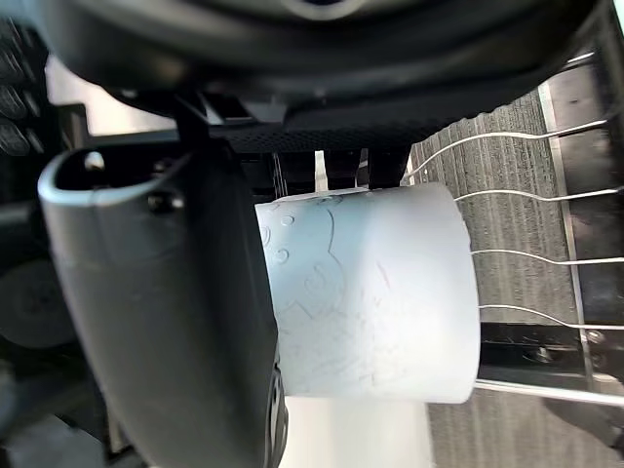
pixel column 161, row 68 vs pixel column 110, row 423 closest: pixel column 161, row 68
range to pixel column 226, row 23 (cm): 3.8
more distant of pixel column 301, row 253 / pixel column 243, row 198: pixel column 301, row 253
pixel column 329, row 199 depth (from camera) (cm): 10.2
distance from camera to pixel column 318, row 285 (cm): 8.6
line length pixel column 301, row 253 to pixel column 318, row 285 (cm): 1.1
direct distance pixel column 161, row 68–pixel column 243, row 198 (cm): 2.7
